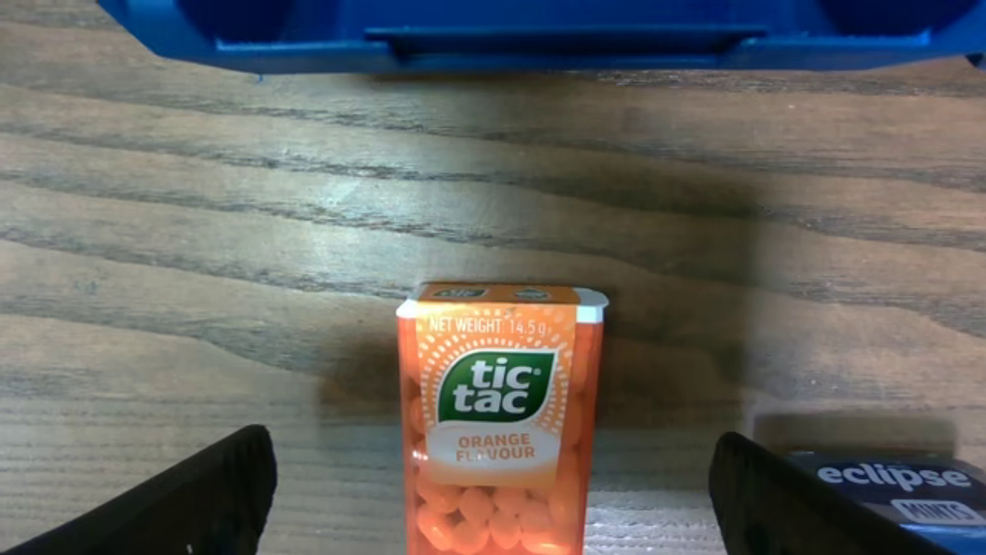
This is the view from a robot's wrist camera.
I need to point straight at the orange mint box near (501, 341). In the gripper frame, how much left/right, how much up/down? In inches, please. It's 0.1 inches to the right and 0.9 inches up.
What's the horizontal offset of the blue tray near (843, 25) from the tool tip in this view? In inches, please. 2.3 inches to the right or so.
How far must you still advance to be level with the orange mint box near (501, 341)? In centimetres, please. Something like 0.7 centimetres.
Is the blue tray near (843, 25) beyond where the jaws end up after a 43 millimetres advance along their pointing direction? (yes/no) No
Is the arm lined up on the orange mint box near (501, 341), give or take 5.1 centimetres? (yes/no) Yes
